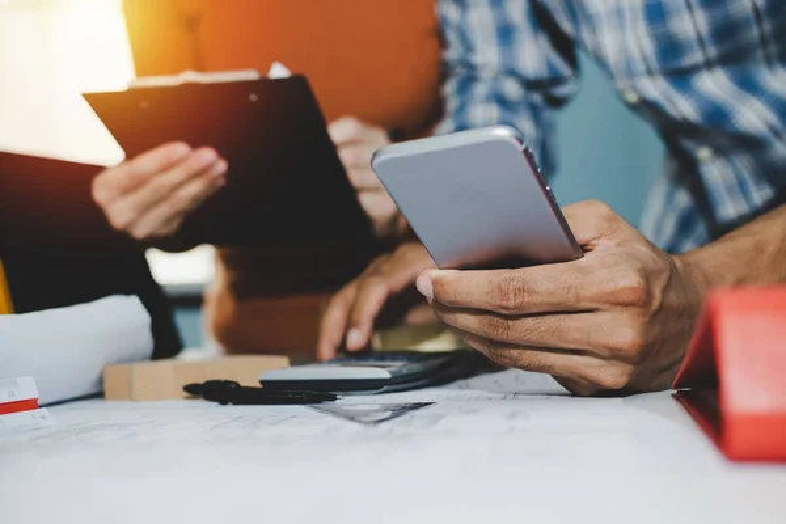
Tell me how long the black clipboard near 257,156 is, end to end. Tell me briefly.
About 0.252 m, I think.
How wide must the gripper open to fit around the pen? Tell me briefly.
Looks like 0.010 m.
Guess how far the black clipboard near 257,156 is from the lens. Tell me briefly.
Looks like 0.853 m.
